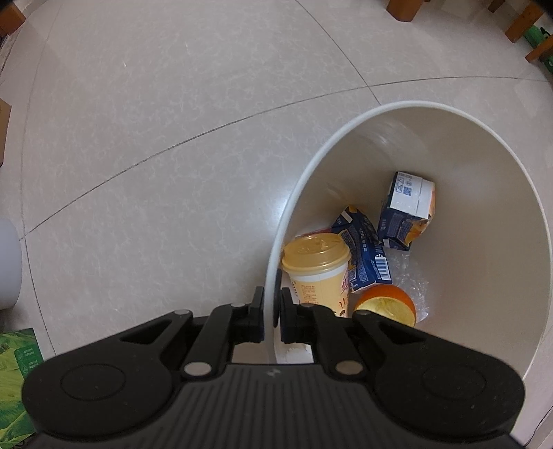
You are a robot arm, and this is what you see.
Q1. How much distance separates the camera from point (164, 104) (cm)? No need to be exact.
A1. ~34cm

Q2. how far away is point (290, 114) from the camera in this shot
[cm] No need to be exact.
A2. ~34cm

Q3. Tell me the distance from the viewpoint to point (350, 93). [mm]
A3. ~346mm

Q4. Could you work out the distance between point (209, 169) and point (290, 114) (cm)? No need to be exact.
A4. ~14cm

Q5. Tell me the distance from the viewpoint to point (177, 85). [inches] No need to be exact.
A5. ~14in

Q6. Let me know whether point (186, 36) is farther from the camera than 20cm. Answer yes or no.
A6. Yes

